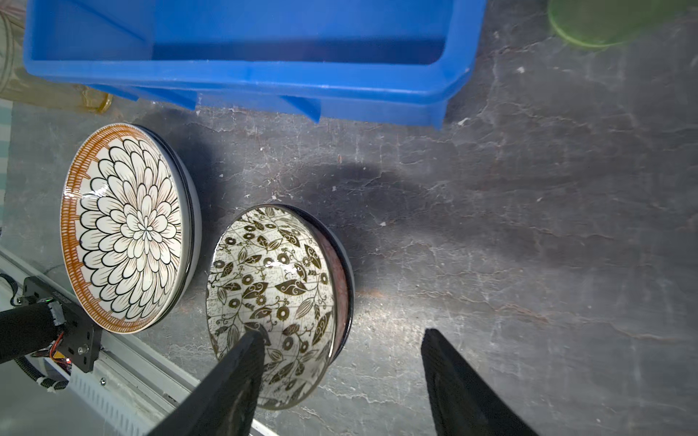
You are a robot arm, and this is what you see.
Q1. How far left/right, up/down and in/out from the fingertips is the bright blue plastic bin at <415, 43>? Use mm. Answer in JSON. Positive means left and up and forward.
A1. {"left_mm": -59, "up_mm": 109, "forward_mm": 160}

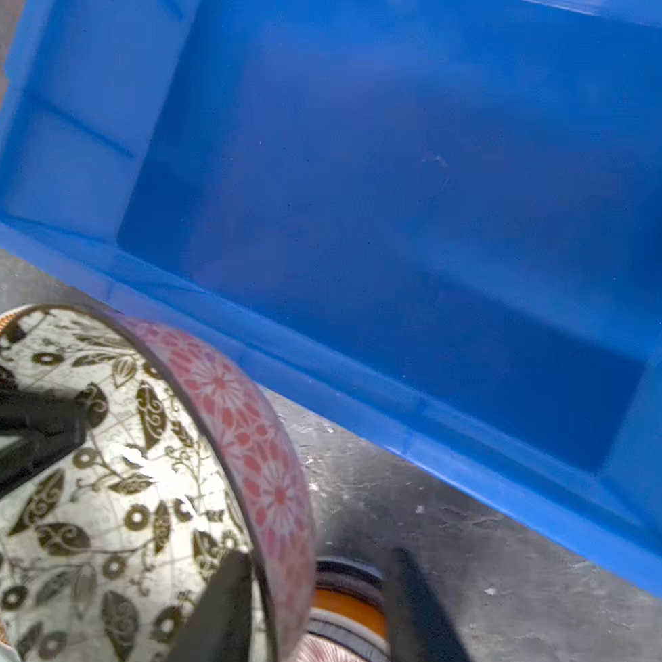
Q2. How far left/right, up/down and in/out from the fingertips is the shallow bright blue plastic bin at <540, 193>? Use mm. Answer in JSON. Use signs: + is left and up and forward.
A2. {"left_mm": -122, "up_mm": 36, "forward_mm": 187}

